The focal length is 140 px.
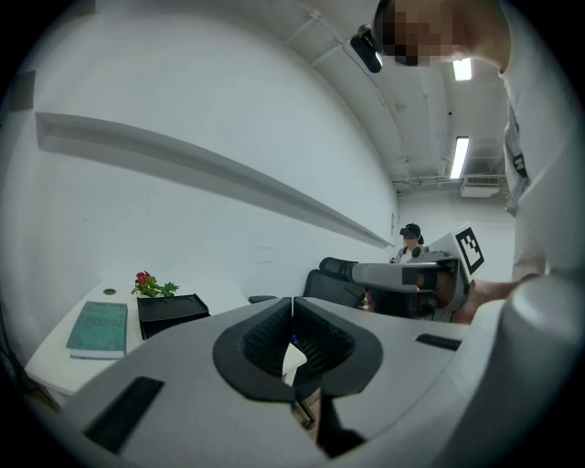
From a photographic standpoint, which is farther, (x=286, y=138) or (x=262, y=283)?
(x=262, y=283)

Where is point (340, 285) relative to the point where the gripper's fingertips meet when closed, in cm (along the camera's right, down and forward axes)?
(37.0, 36.6, 90.5)

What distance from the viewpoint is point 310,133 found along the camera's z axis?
930mm

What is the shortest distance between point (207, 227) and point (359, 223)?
5.025 feet

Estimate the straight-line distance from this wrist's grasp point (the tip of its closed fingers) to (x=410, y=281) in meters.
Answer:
0.118

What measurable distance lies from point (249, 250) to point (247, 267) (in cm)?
10.6

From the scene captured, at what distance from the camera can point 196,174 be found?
59.3 cm

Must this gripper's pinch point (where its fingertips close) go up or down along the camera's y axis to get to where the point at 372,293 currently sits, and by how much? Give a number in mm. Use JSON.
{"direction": "down", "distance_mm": 32}

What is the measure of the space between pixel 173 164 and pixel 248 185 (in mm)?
426

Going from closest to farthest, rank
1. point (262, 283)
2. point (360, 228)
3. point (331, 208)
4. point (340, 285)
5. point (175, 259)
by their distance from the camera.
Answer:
point (175, 259) < point (262, 283) < point (340, 285) < point (331, 208) < point (360, 228)

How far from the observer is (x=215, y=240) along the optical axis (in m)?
0.692

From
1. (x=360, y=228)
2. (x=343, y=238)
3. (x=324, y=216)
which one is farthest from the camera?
(x=360, y=228)

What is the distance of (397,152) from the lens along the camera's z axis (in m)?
2.053

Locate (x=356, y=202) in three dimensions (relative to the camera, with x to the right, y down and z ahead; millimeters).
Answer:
(720, -342, 1466)

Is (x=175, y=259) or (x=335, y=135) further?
(x=335, y=135)

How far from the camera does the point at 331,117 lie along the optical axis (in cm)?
113.6

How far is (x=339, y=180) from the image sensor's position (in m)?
1.213

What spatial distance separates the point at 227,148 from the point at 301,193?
521 mm

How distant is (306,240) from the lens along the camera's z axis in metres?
1.168

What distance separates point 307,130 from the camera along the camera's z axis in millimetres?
909

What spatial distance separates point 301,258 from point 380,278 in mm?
1019

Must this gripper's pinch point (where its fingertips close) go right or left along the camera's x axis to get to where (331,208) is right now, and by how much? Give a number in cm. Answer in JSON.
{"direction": "right", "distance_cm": 32.5}

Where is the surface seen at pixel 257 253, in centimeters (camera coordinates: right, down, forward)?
(-22.7, 13.7, 87.0)

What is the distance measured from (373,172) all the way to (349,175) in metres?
0.986

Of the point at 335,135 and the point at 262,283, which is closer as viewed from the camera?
the point at 262,283

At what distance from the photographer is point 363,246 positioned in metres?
2.056

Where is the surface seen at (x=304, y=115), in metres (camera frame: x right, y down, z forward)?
(0.096, -0.915, 0.886)
